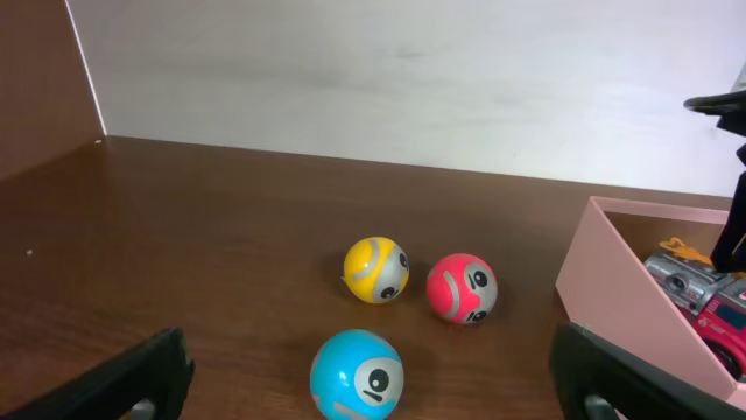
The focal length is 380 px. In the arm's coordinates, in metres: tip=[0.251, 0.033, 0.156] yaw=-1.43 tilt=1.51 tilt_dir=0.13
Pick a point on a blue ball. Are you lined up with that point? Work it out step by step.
Blue ball: pixel (356, 368)
Going straight down, the gripper lands: below the image
Offset right in the image ≈ -0.003 m
Offset up in the image ≈ 0.080 m
Image right, in the arm's axes = (cos(yaw), sin(yaw)) = (cos(-1.43), sin(-1.43)) = (0.140, -0.990)
Image up, in the arm's axes = (-sin(yaw), cos(yaw)) = (0.990, 0.140)
Move = offset right × image right + offset up × image up = -0.003 × (0.140, -0.990) + 0.080 × (0.990, 0.140) = (0.079, 0.014) m
New position = tip + move = (0.251, 0.033) + (0.079, 0.014) = (0.330, 0.047) m
Distance to move = √(0.079² + 0.014²) = 0.080 m
Lined up (within 0.02 m)? 0.080 ≥ 0.02, so no
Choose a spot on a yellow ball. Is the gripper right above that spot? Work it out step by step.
Yellow ball: pixel (377, 263)
Going straight down, the gripper lands: below the image
Offset right in the image ≈ 0.011 m
Offset up in the image ≈ 0.191 m
Image right, in the arm's axes = (cos(yaw), sin(yaw)) = (cos(-1.43), sin(-1.43)) = (0.140, -0.990)
Image up, in the arm's axes = (-sin(yaw), cos(yaw)) = (0.990, 0.140)
Move = offset right × image right + offset up × image up = 0.011 × (0.140, -0.990) + 0.191 × (0.990, 0.140) = (0.191, 0.016) m
New position = tip + move = (0.251, 0.033) + (0.191, 0.016) = (0.442, 0.049) m
Distance to move = √(0.191² + 0.016²) = 0.192 m
Lined up (within 0.02 m)? 0.192 ≥ 0.02, so no
